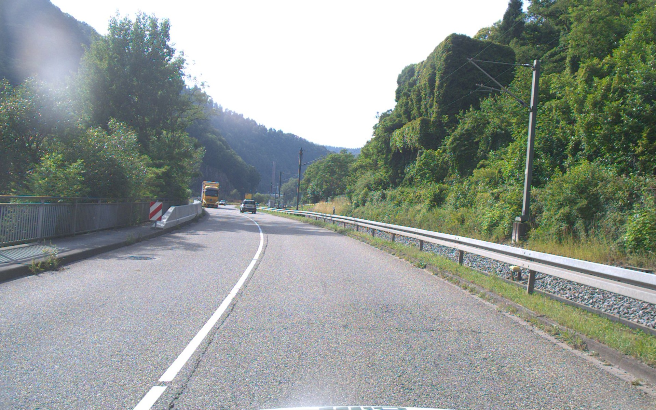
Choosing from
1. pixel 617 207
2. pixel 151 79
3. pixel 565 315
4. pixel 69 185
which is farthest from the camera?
pixel 151 79

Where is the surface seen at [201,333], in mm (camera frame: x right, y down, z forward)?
(-1542, 1461, 6422)

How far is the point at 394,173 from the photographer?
63162mm

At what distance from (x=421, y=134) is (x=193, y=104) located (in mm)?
21049

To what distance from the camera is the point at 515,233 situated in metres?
23.4

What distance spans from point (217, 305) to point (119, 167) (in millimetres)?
15459

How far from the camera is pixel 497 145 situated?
38.1 meters

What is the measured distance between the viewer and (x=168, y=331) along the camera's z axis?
20.9ft

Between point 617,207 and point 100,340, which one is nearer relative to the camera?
point 100,340

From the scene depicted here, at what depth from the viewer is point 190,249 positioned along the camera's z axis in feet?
56.0

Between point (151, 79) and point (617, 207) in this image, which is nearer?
point (617, 207)

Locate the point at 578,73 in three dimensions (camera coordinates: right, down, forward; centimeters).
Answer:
(1103, -550, 2485)

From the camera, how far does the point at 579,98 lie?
76.7 feet

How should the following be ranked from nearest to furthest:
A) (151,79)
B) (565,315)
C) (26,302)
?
1. (565,315)
2. (26,302)
3. (151,79)

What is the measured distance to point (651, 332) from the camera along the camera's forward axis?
22.9 feet

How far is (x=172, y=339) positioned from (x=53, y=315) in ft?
6.87

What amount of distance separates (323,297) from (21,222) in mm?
8953

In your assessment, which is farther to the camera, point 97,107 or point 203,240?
point 97,107

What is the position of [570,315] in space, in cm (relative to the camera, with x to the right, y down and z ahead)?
(307, 141, 715)

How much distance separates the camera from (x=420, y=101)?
180 feet

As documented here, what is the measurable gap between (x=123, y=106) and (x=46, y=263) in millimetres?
29786

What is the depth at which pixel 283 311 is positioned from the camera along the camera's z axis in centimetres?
789

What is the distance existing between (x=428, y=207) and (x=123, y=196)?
20.2m
